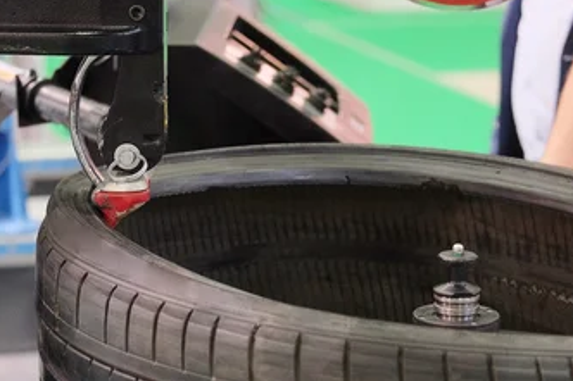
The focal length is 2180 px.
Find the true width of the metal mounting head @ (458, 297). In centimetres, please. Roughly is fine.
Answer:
8
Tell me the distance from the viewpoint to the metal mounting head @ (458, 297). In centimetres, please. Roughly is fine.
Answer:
211
